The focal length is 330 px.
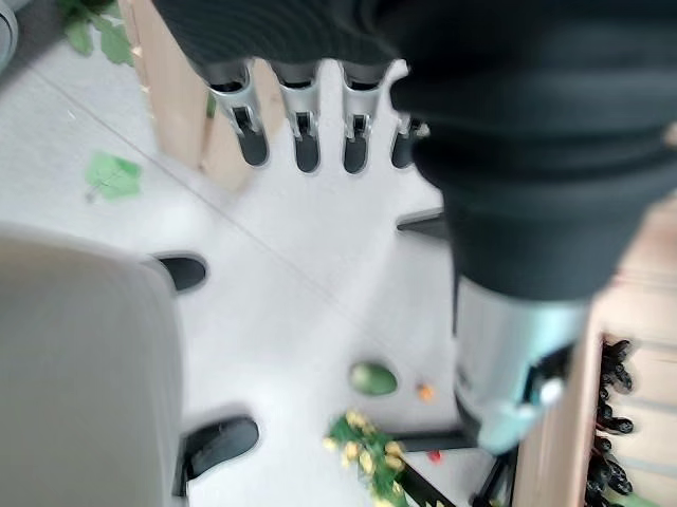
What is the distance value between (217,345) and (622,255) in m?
0.615

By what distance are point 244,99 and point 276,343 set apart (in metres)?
0.544

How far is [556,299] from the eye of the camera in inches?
2.60

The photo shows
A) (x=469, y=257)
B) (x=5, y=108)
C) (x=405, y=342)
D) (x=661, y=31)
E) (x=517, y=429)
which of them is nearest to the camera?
(x=661, y=31)

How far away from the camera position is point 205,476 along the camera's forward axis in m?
0.584

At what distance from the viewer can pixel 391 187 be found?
74.8 centimetres

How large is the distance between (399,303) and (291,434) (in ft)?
1.131

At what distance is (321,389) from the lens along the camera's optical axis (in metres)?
0.659

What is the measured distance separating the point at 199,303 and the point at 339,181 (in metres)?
0.367

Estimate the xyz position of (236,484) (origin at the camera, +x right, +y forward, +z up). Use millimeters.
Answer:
(-196, 594, -380)

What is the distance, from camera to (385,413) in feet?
2.322

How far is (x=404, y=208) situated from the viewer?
758 millimetres

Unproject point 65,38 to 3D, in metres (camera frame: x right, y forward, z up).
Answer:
(-0.452, 0.526, 0.378)

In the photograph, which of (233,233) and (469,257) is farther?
(233,233)

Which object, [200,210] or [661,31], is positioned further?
[200,210]

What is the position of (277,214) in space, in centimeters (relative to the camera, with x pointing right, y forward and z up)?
(-13.3, 64.6, 11.3)

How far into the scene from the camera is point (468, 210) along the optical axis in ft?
0.206

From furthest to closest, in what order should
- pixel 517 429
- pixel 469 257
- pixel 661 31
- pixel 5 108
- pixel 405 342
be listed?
1. pixel 405 342
2. pixel 5 108
3. pixel 517 429
4. pixel 469 257
5. pixel 661 31

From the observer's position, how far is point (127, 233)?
1.799ft

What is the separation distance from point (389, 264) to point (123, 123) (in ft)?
1.818

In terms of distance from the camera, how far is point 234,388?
0.600 m

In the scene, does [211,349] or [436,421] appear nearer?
[211,349]

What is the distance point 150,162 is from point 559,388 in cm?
65.6
